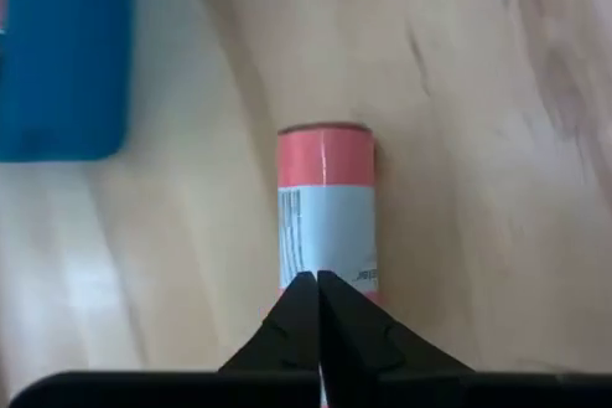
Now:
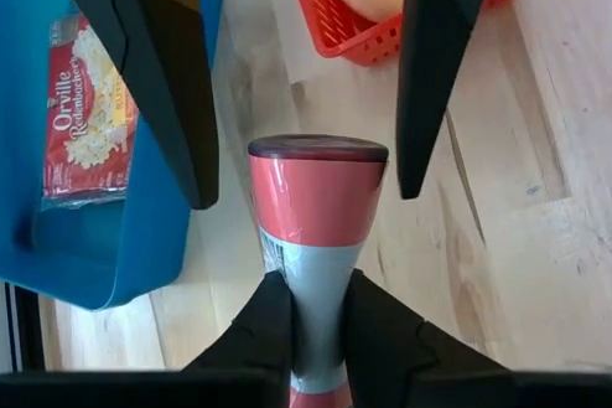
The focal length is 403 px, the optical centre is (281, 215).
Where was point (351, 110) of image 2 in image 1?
out of view
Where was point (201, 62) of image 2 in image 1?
moved
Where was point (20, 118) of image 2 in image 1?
out of view
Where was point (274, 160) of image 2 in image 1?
moved
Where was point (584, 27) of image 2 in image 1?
out of view
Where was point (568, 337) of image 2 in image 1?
out of view
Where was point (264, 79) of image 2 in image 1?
out of view
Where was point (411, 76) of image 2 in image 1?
moved
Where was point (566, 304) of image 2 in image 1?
out of view
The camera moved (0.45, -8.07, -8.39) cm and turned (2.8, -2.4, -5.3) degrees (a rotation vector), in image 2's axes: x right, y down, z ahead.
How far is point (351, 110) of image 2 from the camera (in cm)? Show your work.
In image 1: out of view, so can't triangulate
Estimated depth: about 24.6 cm
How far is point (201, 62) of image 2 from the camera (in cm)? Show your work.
In image 1: it moved, so can't triangulate
Estimated depth: about 8.9 cm
